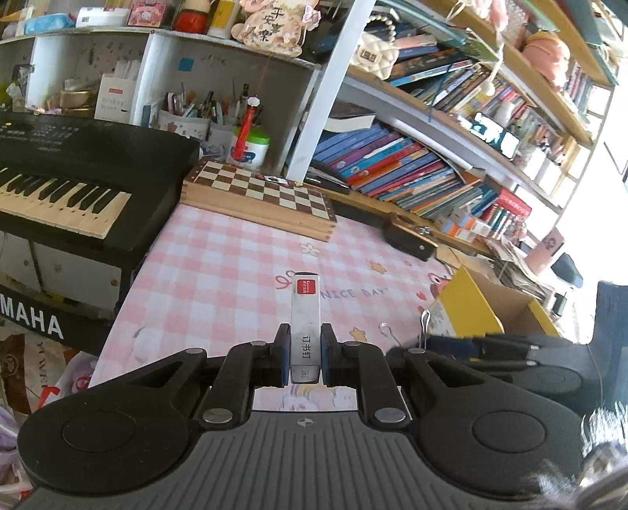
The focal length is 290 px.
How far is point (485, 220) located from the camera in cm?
83.3

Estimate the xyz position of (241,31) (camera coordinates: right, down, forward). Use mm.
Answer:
(-116, -433, 420)

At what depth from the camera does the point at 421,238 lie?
2.096 feet

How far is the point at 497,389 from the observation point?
0.061 metres

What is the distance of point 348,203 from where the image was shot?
27.70 inches

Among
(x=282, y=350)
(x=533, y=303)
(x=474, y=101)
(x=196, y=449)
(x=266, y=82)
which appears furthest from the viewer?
(x=266, y=82)

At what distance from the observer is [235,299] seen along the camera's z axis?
362 millimetres

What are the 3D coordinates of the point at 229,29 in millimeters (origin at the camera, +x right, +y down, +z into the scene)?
(-154, -480, 454)

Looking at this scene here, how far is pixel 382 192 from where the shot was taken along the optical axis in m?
0.765

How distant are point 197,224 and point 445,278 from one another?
555 mm

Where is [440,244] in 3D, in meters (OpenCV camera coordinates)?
(0.400, -0.050, 0.790)

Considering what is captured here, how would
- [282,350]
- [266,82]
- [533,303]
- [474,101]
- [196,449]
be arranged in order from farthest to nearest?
[266,82], [474,101], [533,303], [282,350], [196,449]

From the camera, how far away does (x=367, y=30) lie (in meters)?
0.481

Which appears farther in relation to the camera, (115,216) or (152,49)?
(152,49)

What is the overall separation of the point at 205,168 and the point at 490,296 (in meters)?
0.587

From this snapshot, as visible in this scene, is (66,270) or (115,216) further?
(66,270)

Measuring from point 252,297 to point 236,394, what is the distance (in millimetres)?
312

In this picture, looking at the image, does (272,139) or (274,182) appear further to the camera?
(272,139)

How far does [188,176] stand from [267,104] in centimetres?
42.6

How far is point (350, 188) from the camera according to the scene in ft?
2.483

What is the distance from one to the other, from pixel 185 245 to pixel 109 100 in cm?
52.0

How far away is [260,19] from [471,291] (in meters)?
0.601

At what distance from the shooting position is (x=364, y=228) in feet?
2.282
